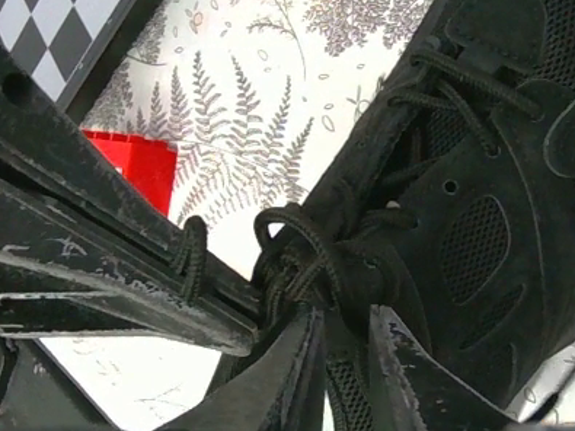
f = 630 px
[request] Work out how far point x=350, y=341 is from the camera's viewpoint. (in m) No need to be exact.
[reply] 0.17 m
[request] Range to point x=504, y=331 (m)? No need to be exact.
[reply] 0.18 m
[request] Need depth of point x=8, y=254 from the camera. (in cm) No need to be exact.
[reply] 14 cm
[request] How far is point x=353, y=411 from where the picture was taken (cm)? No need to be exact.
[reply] 18 cm
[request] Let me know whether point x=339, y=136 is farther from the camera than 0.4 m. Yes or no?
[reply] No
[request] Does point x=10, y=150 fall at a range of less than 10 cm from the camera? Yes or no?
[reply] No
